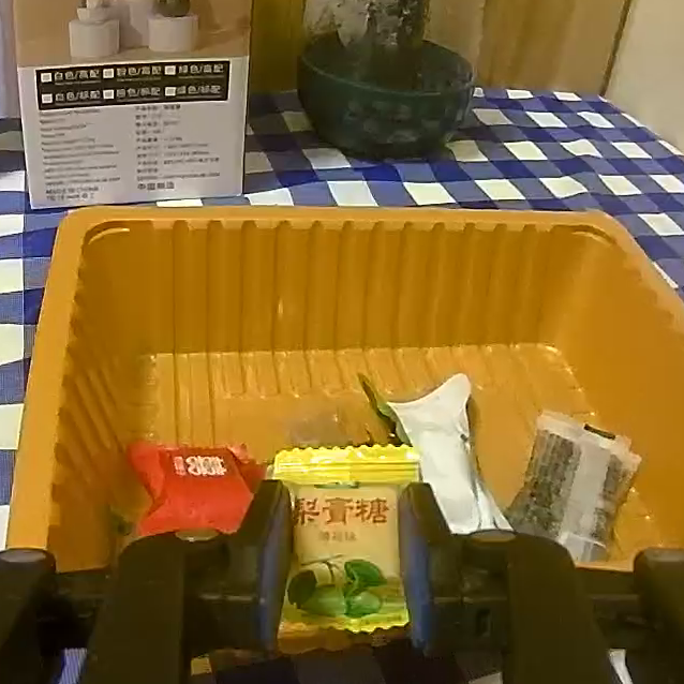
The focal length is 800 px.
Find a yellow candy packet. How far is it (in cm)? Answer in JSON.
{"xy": [343, 582], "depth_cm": 14.1}
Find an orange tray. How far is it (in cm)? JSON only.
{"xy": [206, 326], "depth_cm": 36.7}
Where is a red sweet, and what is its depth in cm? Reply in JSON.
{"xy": [199, 486], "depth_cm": 27.0}
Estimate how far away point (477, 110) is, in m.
0.650
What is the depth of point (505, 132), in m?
0.629
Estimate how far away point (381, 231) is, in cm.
36.7
